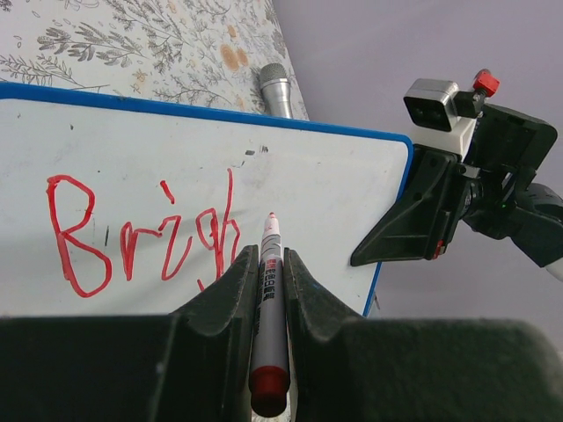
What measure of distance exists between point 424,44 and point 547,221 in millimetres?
442

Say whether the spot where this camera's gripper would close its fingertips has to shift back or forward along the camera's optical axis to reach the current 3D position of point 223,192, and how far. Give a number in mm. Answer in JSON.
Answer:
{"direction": "forward", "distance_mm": 45}

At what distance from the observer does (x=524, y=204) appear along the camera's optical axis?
1.125 feet

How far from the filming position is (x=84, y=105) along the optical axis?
0.146 meters

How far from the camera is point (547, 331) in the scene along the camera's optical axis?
2.222ft

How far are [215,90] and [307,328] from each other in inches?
16.77

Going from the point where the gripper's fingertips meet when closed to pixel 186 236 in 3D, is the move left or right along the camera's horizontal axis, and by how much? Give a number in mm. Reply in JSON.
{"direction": "left", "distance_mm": 48}

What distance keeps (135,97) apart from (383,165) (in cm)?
23.4

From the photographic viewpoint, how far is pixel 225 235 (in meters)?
0.206

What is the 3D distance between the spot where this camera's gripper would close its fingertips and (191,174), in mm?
65

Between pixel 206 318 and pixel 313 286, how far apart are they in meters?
0.036

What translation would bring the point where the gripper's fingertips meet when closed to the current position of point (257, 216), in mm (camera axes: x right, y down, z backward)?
(-9, -16, -64)

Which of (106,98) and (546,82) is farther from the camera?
(546,82)

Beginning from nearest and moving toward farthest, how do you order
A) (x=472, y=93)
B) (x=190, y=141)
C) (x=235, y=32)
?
(x=190, y=141), (x=472, y=93), (x=235, y=32)

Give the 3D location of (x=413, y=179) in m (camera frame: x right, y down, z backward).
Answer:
(0.127, -0.031, -0.313)

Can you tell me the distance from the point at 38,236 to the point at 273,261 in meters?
0.106

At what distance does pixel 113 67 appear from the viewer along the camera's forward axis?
308 mm

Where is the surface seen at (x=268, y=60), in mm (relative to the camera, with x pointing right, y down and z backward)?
(-10, -271, -605)

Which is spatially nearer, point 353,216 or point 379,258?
point 353,216

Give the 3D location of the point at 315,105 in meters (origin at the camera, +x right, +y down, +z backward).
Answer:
(0.089, -0.238, -0.751)

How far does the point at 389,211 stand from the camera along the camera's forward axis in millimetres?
301

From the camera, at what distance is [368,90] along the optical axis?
0.697m

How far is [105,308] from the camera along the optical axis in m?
0.180

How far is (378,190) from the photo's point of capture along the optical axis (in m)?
0.277

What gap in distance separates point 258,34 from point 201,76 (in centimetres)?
23.0

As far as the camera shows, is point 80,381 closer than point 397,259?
Yes

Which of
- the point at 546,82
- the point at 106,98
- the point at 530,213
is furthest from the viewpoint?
the point at 546,82
